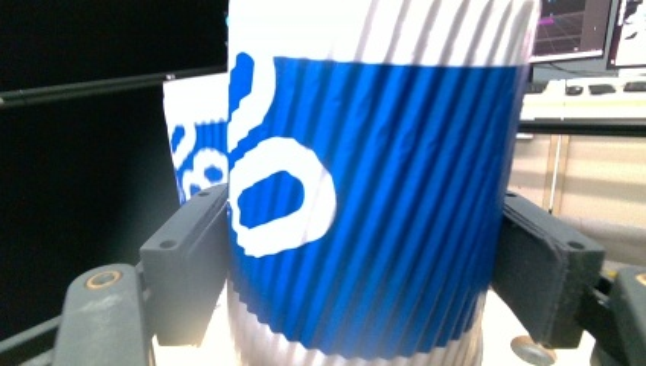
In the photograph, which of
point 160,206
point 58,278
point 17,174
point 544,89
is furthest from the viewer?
point 544,89

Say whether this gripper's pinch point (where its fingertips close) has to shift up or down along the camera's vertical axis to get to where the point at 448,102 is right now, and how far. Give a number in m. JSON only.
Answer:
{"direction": "up", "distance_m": 0.019}

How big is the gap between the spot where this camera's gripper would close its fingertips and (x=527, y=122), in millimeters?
1150

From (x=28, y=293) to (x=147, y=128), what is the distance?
2.143 feet

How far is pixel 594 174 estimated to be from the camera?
1.311m

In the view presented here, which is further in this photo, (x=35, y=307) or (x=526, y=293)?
(x=35, y=307)

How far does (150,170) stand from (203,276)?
4.545ft

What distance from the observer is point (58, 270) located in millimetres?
1092

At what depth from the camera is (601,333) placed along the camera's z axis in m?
0.062

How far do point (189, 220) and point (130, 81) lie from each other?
4.465 feet

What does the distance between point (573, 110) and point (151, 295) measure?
1551 millimetres

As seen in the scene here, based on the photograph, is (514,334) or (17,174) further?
(17,174)

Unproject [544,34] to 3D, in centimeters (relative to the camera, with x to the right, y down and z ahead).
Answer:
(101.6, -67.6, 150.0)

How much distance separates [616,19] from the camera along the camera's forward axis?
4.282 ft

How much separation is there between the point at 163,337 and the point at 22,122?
127.4 centimetres

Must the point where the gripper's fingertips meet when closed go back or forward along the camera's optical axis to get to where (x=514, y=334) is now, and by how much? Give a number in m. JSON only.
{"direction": "forward", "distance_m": 0.322}

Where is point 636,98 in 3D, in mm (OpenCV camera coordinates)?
(1123, -300, 1179)

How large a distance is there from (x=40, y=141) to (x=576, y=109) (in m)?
1.850

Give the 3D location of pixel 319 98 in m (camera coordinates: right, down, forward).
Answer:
(0.000, -0.013, 0.052)

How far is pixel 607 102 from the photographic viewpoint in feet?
3.981

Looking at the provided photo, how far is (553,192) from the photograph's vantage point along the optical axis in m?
1.419

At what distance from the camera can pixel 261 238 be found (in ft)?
0.207

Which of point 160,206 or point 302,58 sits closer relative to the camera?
point 302,58

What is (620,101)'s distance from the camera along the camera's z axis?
3.911 ft

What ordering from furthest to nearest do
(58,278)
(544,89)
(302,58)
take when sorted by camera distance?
(544,89)
(58,278)
(302,58)

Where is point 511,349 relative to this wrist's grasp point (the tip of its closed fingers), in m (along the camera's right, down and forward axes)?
(0.230, 0.205, 0.302)

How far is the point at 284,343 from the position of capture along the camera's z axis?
0.214 ft
